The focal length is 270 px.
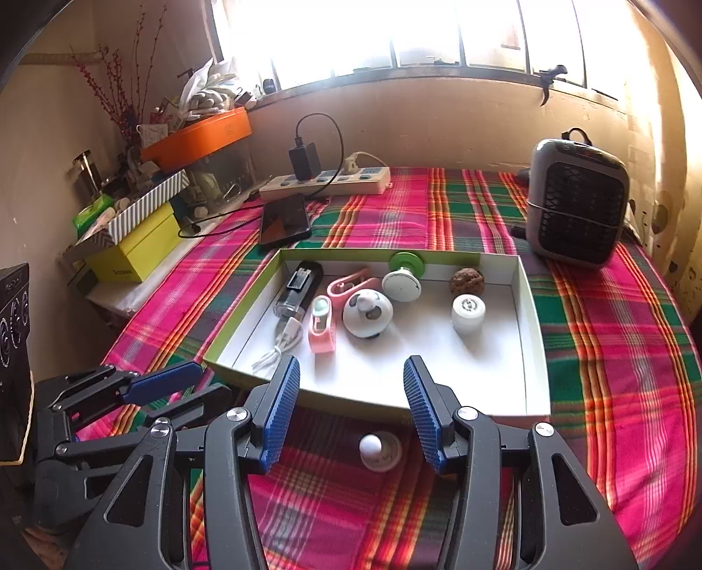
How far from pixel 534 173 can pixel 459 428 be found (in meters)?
0.255

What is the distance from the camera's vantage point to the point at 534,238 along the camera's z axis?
235mm

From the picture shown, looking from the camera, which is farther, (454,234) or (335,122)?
(335,122)

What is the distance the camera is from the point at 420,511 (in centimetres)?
11.5

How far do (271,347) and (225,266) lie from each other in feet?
0.589

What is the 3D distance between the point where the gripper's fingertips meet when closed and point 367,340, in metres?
0.086

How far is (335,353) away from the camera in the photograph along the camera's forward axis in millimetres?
211

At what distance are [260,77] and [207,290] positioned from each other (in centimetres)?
55.4

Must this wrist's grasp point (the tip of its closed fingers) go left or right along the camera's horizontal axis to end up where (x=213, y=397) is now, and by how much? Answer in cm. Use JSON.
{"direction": "left", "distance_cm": 7.5}

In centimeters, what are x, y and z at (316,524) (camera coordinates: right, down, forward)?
(-2.0, 13.9, 11.8)

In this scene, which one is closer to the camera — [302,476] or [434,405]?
[434,405]

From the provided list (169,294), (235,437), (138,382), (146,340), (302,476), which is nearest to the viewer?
(235,437)

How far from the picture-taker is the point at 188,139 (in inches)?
15.89

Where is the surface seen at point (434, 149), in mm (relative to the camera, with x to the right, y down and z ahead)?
(178, -302, 487)

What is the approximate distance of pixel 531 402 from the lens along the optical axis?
0.137 metres

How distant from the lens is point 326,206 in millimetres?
422

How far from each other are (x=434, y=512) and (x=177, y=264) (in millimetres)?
468

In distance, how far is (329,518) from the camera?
0.120 metres

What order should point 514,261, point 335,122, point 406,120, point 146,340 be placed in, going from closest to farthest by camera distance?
point 514,261 → point 146,340 → point 406,120 → point 335,122

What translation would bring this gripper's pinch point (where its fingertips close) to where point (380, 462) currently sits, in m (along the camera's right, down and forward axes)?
(0.017, 0.061, 0.004)

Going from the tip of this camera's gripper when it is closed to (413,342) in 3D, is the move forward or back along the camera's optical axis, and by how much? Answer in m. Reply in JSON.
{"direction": "forward", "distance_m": 0.075}

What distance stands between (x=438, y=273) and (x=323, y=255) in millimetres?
114

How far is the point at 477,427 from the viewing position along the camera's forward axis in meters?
0.068

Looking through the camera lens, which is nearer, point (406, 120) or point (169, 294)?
point (169, 294)

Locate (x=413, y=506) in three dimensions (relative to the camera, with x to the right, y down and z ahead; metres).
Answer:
(0.038, 0.124, 0.119)

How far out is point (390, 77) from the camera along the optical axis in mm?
410

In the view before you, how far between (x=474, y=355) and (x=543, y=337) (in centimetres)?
6.7
